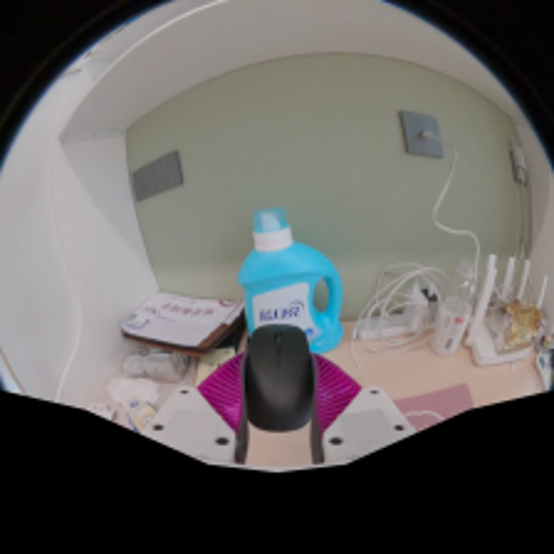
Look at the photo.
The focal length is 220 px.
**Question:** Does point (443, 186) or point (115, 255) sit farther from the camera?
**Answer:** point (115, 255)

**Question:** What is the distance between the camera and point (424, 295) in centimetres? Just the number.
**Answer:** 35.8

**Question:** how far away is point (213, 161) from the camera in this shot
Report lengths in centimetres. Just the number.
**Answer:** 39.1

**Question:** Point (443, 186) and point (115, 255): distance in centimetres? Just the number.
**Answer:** 75.9

